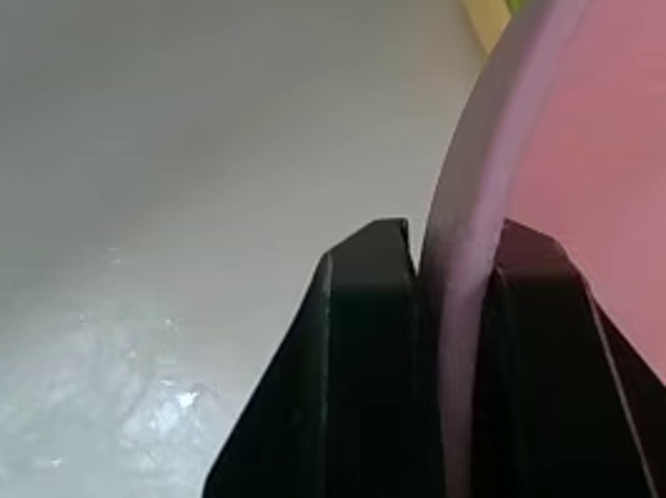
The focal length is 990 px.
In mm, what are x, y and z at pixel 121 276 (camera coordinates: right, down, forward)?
(-49, 6, 235)

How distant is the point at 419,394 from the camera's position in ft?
0.22

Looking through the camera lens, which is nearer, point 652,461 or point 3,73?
point 652,461

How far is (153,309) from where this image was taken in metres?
0.24

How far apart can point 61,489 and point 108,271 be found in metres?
0.05

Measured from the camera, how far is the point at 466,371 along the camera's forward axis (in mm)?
76

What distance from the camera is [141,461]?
0.783 feet

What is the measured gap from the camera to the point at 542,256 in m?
0.08

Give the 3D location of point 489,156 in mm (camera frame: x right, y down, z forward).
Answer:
(12, -7, 75)

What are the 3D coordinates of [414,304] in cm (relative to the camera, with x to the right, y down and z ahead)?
(0.6, 0.4, 7.2)

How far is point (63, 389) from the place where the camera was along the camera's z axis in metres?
0.23

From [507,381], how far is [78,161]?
0.18 meters

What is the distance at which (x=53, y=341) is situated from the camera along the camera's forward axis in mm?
231

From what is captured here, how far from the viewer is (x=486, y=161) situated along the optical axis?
75 mm

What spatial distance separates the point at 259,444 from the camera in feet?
0.22

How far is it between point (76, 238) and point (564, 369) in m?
0.18

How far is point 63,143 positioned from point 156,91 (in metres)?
0.02

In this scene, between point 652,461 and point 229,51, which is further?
point 229,51

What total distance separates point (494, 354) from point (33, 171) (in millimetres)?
177
